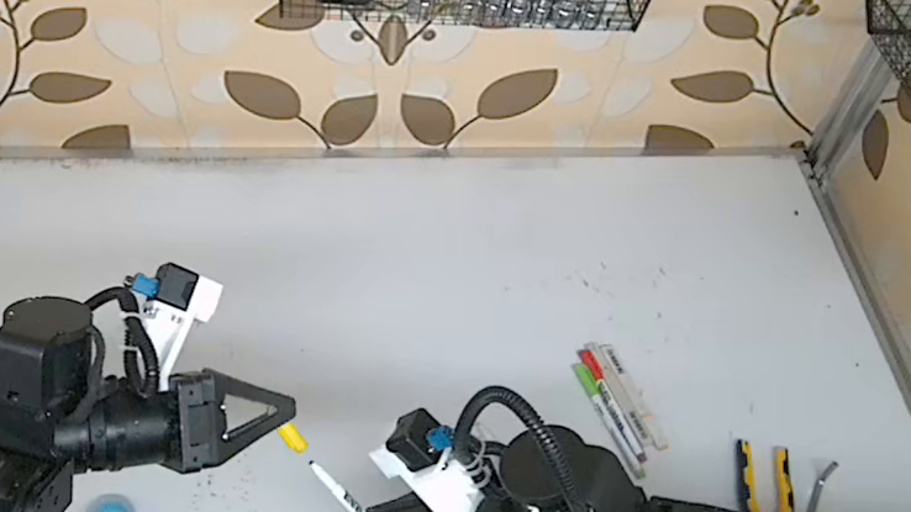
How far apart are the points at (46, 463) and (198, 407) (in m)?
0.106
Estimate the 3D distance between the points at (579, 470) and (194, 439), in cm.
25.2
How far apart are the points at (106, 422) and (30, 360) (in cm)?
8.3
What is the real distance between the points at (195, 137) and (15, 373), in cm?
74.6
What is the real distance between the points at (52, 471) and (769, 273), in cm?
89.5
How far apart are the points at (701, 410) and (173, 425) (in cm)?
61.7
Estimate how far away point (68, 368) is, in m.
0.585
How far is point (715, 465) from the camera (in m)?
0.938
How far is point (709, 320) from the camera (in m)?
1.063
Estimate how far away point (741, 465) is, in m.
0.932
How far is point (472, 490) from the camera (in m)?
0.632
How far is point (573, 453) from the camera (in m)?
0.558
